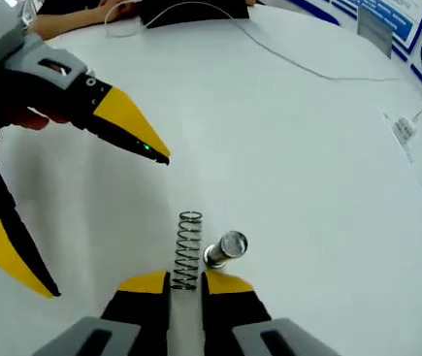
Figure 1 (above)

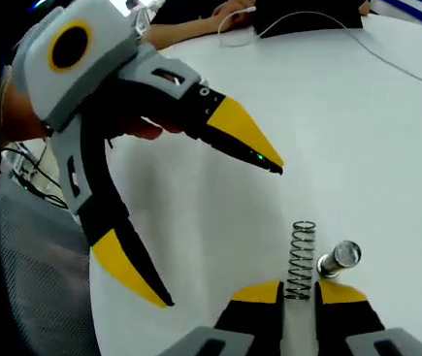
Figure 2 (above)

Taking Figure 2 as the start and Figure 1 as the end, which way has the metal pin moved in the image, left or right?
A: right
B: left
B
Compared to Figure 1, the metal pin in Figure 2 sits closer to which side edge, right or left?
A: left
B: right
B
